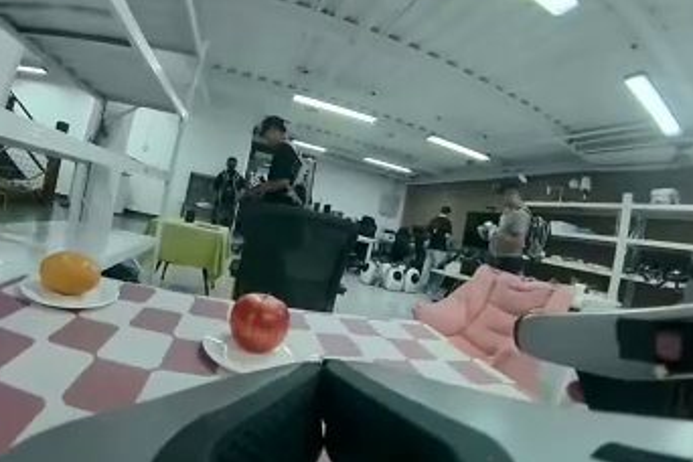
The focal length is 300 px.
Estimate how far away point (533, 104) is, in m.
3.308
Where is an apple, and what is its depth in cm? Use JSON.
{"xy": [262, 319], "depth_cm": 37.3}
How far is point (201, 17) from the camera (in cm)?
291.4
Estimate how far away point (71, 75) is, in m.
1.276
